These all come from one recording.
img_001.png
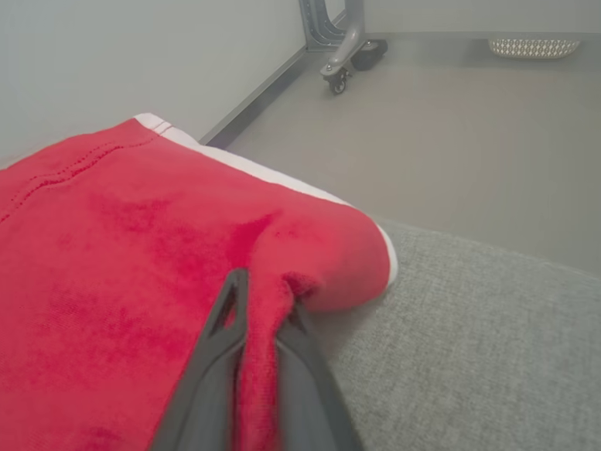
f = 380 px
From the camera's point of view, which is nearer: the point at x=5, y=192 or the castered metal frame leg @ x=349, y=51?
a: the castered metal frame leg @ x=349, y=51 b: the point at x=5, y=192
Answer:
b
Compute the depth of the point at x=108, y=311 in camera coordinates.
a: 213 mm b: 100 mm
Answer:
b
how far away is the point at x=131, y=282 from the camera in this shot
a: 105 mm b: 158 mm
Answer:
a
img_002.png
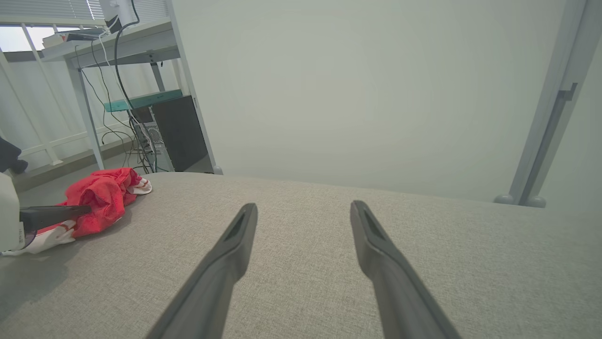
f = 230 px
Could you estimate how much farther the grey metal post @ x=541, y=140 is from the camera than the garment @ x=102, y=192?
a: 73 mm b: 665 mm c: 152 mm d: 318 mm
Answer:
c
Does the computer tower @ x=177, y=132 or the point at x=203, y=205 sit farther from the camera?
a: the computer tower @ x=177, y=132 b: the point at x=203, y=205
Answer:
a
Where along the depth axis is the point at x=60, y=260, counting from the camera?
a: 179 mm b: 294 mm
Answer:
b
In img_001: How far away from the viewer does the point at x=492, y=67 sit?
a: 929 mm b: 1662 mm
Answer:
a
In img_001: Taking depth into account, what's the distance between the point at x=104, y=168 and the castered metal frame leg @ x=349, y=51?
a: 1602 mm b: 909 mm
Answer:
b
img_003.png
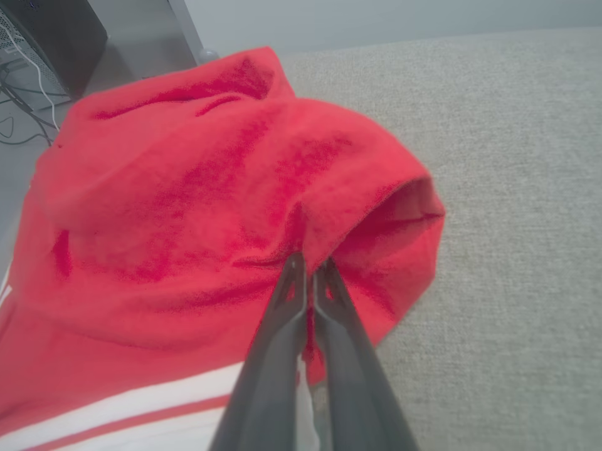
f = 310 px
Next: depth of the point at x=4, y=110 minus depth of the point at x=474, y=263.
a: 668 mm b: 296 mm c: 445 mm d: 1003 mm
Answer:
d
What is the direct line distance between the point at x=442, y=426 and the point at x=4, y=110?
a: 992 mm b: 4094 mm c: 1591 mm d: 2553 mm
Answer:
c
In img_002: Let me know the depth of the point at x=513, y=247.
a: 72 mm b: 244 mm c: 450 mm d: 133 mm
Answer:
b
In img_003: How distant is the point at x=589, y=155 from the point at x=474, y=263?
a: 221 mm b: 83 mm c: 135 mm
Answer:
b
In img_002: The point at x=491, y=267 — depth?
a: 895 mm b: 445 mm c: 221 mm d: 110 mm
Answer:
c
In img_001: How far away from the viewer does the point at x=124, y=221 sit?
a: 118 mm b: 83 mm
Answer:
a
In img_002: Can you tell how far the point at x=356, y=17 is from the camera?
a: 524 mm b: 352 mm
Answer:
a
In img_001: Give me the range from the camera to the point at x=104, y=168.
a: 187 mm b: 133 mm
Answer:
b
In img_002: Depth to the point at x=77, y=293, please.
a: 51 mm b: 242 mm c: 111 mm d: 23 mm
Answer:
b
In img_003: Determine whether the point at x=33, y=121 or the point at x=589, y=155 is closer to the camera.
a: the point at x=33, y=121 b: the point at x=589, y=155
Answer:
b
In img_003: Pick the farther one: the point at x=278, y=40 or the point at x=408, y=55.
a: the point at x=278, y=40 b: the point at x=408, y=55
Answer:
a
